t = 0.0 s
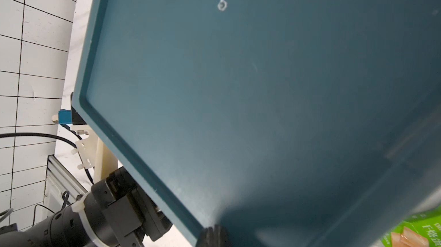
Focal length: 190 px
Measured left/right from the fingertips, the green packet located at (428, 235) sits 230 millimeters to the right.
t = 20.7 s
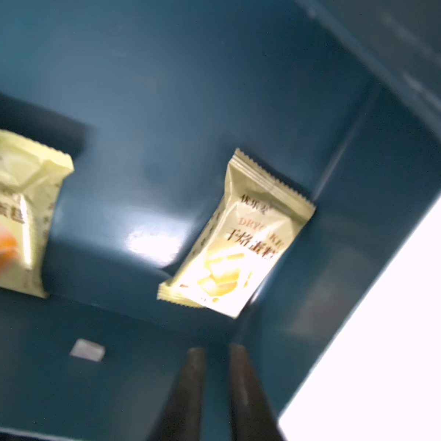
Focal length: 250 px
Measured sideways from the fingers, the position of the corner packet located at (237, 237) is 9 millimeters to the right.
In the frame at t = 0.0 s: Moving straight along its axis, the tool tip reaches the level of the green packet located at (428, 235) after 78 millimeters.
